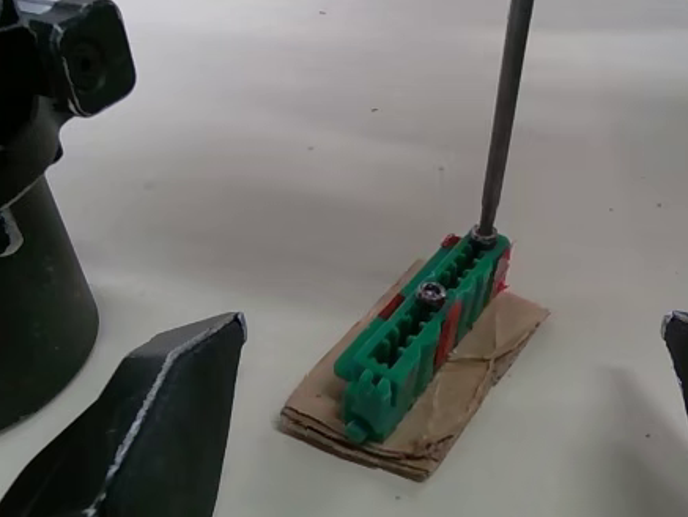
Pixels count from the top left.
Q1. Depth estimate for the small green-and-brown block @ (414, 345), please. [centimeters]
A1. 9.9

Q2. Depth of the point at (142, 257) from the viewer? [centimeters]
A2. 14.2

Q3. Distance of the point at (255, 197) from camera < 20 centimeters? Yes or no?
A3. Yes.

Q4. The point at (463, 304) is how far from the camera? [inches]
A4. 4.3

